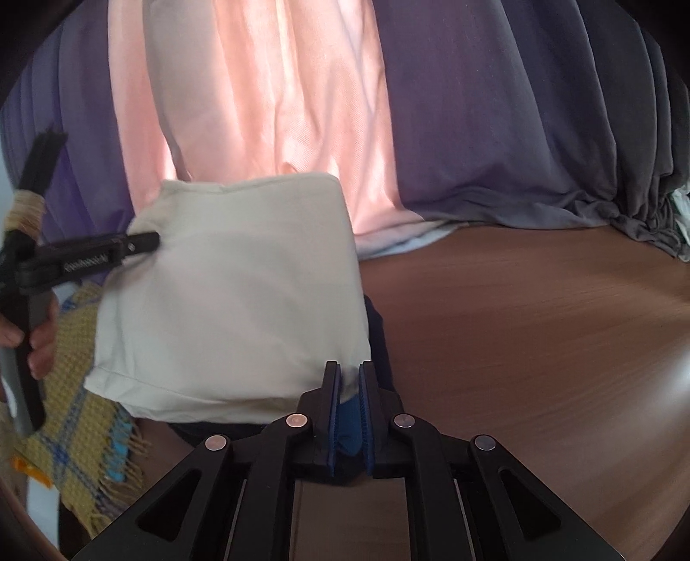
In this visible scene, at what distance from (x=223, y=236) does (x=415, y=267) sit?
274 mm

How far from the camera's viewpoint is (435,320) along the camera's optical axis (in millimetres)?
302

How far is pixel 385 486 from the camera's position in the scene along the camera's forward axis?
18.3 cm

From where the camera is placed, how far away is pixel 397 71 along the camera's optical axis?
278 millimetres

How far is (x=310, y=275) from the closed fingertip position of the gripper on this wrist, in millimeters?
64

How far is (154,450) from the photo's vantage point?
23.1cm

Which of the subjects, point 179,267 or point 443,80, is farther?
point 443,80

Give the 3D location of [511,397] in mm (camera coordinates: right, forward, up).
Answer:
(160, 212, -101)

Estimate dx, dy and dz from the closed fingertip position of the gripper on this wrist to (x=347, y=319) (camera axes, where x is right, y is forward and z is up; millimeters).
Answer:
(-1, 16, 23)

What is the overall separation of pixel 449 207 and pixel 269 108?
1.048 feet

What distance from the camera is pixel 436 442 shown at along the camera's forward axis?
0.210 ft

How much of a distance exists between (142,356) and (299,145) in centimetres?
29.2

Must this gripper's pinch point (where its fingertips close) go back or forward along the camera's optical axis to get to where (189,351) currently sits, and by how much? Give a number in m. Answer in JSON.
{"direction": "forward", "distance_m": 0.027}

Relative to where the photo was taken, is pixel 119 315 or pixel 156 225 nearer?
pixel 119 315

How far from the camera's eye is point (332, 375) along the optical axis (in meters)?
0.103

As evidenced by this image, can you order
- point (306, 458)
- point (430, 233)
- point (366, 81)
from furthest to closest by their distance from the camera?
point (430, 233) > point (366, 81) > point (306, 458)

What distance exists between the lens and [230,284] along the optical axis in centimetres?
17.2

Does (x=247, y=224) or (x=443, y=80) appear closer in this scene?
(x=247, y=224)

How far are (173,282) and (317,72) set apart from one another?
0.872 ft

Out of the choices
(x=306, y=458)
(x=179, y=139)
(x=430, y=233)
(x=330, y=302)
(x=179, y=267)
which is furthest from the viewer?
(x=430, y=233)

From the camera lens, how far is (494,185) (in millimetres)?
366

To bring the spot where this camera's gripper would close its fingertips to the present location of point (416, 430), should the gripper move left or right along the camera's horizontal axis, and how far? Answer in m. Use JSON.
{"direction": "right", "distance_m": 0.019}

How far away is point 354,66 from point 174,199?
0.245 meters

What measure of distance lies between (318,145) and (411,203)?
19.2cm

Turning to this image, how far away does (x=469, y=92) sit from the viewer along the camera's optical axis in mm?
247

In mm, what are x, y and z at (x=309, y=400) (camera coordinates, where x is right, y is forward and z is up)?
(-14, 90, -38)

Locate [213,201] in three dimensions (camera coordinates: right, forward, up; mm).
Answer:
(-118, 203, 82)
